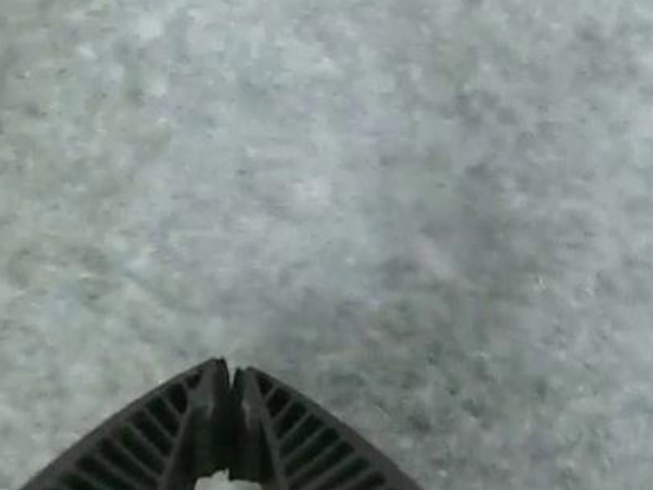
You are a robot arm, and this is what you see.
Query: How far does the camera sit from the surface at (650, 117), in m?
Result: ~0.205 m.
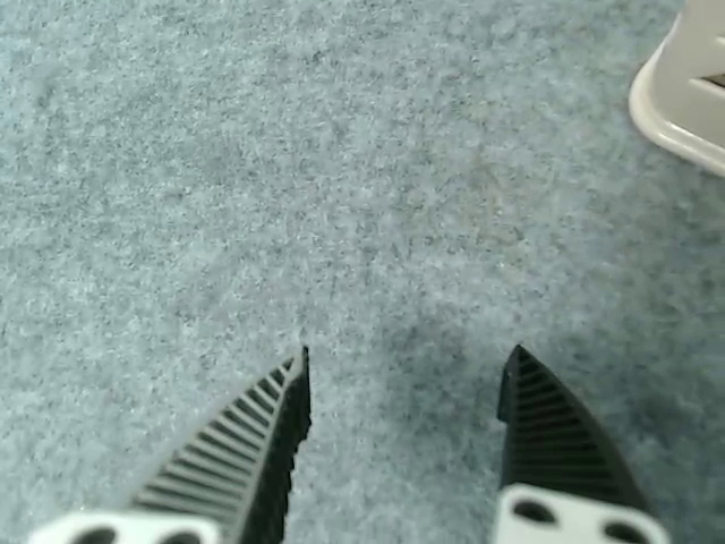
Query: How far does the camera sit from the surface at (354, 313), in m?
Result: ~0.159 m.
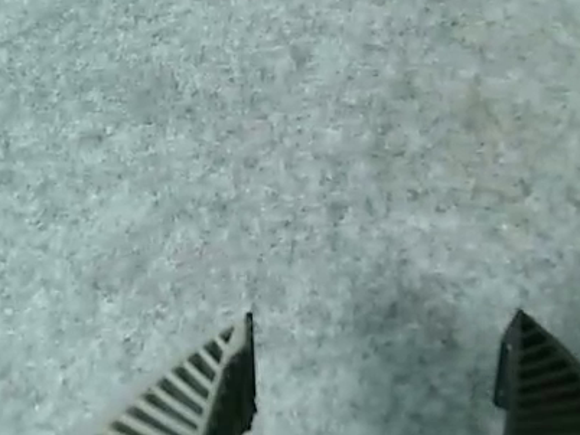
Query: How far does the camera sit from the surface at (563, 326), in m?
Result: ~0.144 m.
